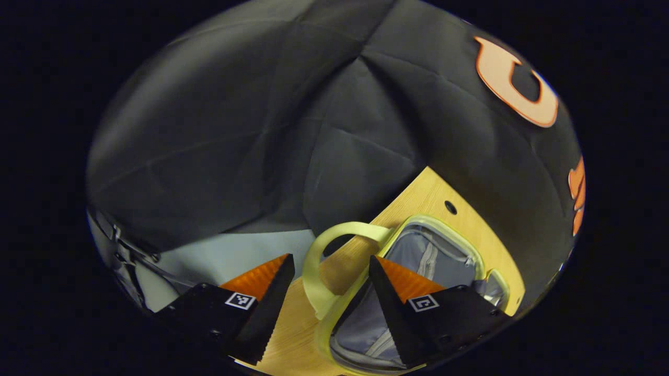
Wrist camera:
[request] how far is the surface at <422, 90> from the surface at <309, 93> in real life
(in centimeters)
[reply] Around 37.0 centimeters.
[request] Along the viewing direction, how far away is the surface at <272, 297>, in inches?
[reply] Around 3.1 inches.
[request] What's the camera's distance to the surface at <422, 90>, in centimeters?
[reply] Around 38.6 centimeters.
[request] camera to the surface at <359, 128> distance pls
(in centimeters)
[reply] Around 58.1 centimeters.
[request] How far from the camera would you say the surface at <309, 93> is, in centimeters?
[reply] Around 44.9 centimeters.
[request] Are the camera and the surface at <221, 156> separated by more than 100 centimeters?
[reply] No.
